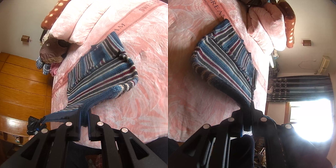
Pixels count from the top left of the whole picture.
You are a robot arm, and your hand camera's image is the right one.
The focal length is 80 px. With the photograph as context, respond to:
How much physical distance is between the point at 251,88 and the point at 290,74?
9.530 ft

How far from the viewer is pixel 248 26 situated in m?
0.589

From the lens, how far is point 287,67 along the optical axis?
2.800 meters

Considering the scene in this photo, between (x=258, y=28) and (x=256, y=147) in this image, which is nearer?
(x=258, y=28)

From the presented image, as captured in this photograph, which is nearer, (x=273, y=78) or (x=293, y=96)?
(x=293, y=96)

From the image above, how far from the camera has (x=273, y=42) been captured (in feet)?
2.713

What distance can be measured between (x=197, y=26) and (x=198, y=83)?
0.225 metres

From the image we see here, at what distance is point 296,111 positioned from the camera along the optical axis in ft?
7.808

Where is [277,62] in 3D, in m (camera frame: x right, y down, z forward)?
(0.914, -0.745, 2.673)

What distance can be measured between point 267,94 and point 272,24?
2543 millimetres

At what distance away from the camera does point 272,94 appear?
111.81 inches

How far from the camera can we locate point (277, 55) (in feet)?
6.999

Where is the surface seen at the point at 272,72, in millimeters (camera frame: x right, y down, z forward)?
(723, -417, 2803)

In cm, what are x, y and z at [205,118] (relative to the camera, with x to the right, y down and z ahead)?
(-16.7, 12.3, 23.4)

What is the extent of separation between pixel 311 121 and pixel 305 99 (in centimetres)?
82.2

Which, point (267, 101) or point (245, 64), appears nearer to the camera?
point (245, 64)

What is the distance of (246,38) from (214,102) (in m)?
0.559

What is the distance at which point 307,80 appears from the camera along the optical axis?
99.43 inches

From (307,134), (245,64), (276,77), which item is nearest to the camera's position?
(245,64)

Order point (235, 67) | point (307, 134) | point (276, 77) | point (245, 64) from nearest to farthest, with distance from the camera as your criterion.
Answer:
point (235, 67)
point (245, 64)
point (307, 134)
point (276, 77)

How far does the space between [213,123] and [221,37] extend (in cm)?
37.8

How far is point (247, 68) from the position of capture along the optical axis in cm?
53.6

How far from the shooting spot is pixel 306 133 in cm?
180.6
